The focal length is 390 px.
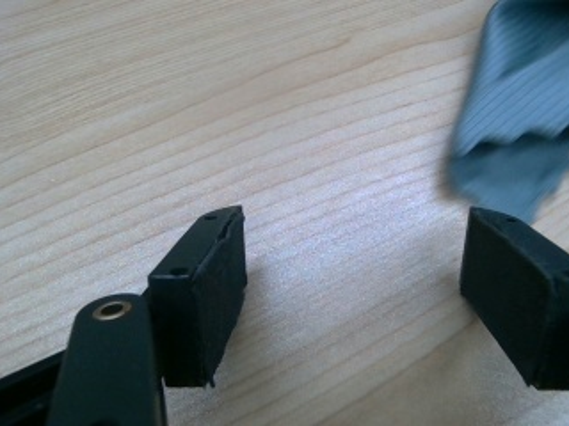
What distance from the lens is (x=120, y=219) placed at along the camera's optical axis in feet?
0.401

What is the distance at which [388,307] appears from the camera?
10.2 centimetres

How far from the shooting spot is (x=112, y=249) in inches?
4.61

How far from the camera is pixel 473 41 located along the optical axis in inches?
6.07

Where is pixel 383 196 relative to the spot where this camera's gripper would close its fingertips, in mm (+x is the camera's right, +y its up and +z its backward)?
(12, 13, -7)

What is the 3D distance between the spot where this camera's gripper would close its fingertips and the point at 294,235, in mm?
16

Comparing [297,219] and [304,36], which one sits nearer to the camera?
[297,219]

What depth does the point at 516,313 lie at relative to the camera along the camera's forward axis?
6.7 centimetres

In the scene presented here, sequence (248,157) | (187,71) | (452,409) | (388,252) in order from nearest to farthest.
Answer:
(452,409)
(388,252)
(248,157)
(187,71)

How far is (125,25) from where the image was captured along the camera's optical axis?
6.81 inches

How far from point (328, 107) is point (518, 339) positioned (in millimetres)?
100

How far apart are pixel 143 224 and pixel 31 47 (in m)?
0.107

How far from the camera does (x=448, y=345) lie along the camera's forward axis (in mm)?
95

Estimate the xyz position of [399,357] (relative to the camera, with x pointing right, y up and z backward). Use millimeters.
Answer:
(29, -37, -95)

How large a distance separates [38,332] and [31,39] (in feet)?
0.427

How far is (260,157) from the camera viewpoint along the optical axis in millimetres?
131

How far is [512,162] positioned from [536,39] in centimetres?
6.0

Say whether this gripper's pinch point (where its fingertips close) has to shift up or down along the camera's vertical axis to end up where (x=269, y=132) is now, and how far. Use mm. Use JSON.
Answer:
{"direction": "up", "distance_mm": 36}

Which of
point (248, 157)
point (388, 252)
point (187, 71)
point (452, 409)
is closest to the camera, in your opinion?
point (452, 409)

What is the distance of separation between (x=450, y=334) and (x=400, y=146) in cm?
6.3

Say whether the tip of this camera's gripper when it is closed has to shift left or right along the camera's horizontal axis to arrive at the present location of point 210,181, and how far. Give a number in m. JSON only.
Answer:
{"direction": "left", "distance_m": 0.043}

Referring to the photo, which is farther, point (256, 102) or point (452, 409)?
point (256, 102)

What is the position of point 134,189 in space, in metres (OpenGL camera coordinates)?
(-0.048, 0.008, -0.128)

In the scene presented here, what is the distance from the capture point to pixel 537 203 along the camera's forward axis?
0.113 metres

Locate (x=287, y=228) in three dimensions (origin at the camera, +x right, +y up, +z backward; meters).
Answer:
(0.001, -0.005, -0.116)
